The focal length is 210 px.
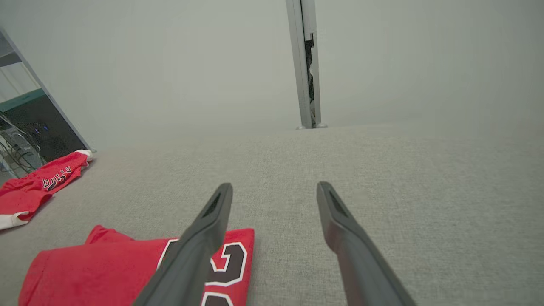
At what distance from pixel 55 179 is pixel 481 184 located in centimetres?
69.4

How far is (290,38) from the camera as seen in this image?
0.563 metres

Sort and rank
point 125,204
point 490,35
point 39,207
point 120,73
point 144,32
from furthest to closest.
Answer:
point 120,73 > point 144,32 > point 490,35 > point 39,207 > point 125,204

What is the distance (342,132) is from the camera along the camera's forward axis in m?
0.374

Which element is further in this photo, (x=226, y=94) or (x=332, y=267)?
(x=226, y=94)

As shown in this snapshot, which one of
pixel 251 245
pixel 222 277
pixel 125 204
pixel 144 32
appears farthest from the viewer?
pixel 144 32

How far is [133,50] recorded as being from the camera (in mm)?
643

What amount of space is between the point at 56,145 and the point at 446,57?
7.447 feet

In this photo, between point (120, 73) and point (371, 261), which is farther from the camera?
point (120, 73)

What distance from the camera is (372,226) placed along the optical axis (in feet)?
0.649

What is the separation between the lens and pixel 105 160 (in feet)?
1.556

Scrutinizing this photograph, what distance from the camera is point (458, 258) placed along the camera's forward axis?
0.165m

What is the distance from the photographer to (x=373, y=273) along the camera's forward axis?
0.202 feet

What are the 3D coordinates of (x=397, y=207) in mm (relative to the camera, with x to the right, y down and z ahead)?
(127, 39, 212)

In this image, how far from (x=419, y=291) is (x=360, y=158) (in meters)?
0.175

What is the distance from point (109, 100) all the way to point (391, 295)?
99.8cm

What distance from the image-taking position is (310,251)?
18.8cm

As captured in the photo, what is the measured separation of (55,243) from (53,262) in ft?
0.350

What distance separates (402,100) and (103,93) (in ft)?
3.317

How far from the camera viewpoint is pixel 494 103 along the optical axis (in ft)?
1.818

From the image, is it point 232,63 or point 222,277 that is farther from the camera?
point 232,63

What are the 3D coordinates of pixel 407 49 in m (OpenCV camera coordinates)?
(0.349, -0.309, 0.530)

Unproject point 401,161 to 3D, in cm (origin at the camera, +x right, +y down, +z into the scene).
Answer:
(16.9, -1.1, 27.2)
